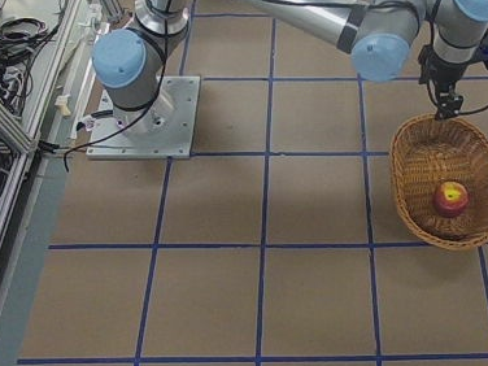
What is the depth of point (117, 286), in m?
1.022
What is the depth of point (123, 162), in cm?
117.4
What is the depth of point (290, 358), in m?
0.949
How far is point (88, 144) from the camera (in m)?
1.185
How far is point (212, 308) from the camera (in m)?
1.000
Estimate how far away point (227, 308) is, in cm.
99.9
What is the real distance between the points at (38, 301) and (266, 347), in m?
0.494
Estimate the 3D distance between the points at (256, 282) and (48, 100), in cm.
163.5
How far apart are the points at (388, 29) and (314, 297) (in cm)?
57.6
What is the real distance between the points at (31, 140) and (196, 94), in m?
1.159
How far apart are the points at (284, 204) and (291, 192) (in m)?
0.034
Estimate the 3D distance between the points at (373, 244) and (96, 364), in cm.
61.2
